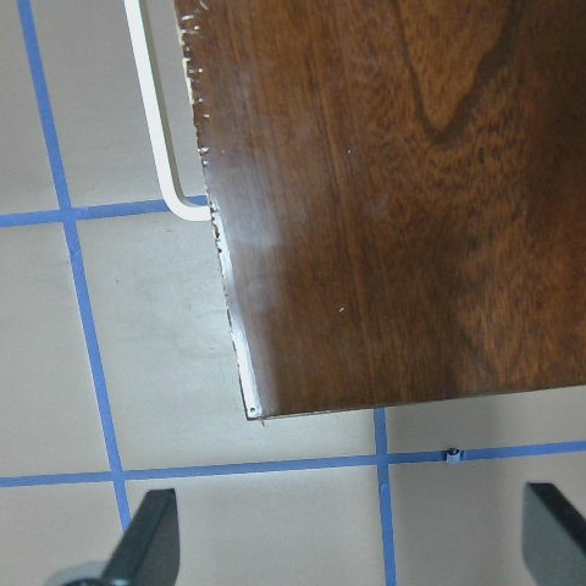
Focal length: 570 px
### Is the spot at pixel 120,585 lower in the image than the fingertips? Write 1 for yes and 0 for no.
1

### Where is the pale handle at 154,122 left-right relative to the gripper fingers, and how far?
0.092 metres left

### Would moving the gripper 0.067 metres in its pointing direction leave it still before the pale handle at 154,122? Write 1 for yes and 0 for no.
1

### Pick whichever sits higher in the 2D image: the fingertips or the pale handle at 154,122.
the pale handle at 154,122

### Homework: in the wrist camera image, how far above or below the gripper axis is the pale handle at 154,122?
0.132 metres up

